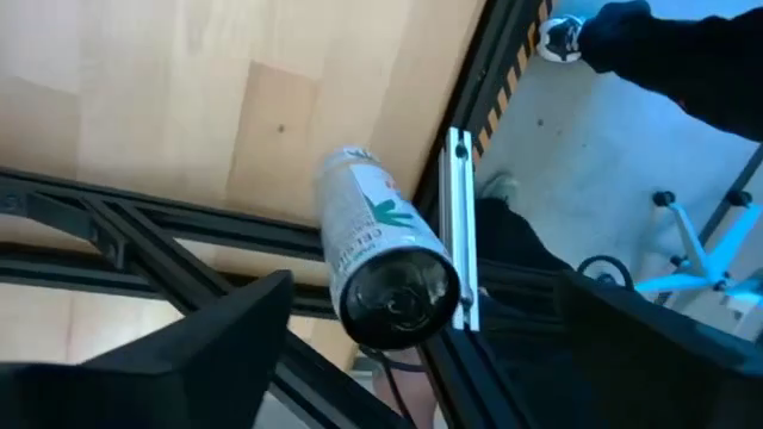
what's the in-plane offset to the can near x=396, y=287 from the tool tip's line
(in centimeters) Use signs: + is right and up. [-0.5, -3.8]
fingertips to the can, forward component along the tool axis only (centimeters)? 6.4
